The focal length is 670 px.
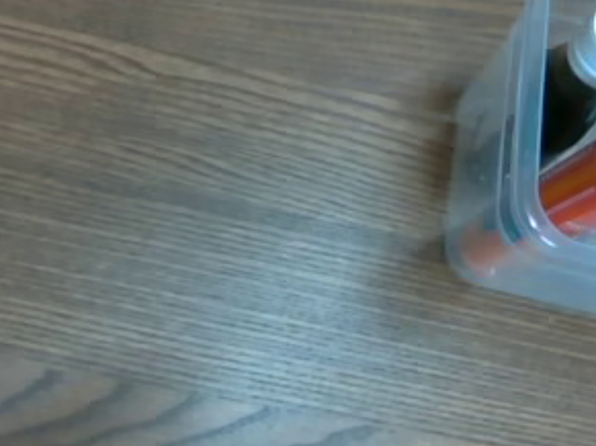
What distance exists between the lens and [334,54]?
0.353 m

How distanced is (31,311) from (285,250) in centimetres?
11.7

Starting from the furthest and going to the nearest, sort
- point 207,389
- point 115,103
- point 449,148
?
point 449,148 → point 115,103 → point 207,389

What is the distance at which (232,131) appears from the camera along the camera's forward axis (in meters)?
0.330

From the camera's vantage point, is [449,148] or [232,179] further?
[449,148]

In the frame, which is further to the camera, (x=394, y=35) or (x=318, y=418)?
(x=394, y=35)

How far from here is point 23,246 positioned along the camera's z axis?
0.972 ft

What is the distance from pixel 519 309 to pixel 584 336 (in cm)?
3.6

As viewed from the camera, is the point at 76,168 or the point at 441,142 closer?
the point at 76,168

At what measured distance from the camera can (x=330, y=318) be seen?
1.029 ft

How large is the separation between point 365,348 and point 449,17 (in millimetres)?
193

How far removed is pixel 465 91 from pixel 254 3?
124 millimetres

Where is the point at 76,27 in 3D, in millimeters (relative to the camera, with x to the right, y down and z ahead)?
(-112, -99, 329)

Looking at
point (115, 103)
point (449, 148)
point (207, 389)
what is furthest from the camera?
point (449, 148)

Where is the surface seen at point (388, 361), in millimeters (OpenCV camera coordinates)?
(42, 64, 314)

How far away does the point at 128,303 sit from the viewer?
298 mm

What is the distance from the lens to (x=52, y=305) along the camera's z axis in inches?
11.49

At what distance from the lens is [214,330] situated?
0.991 feet

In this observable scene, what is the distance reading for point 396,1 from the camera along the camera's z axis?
36.9 centimetres

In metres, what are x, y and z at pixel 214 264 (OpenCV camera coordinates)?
(-0.039, 0.019, 0.310)

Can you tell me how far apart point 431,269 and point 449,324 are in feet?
0.091

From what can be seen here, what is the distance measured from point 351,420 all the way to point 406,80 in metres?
0.177

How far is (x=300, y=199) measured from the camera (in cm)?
32.7
